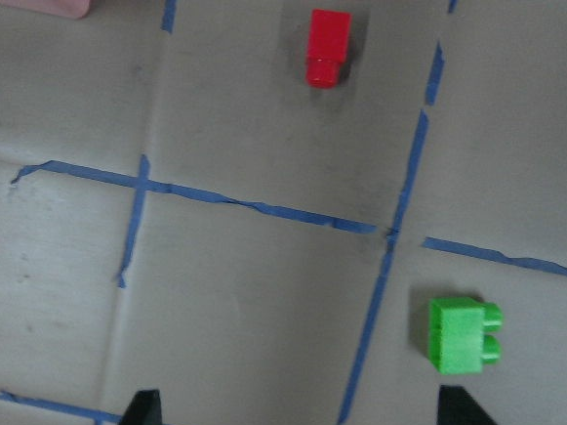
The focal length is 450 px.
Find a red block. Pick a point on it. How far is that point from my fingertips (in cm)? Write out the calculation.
Where the fingertips would meet: at (296, 398), depth ≈ 16.0 cm
Red block: at (327, 49), depth ≈ 36.6 cm
Ahead = object depth - fingertip depth = 36.6 - 16.0 = 20.6 cm
Right of the fingertips ≈ 4.0 cm
Down from the fingertips ≈ -20.7 cm
Distance = sqrt(ahead^2 + right^2 + down^2) = sqrt(20.6^2 + 4.0^2 + (-20.7)^2) = 29.5 cm
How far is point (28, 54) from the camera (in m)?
0.403
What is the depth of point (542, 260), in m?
0.423
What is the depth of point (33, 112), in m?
0.411
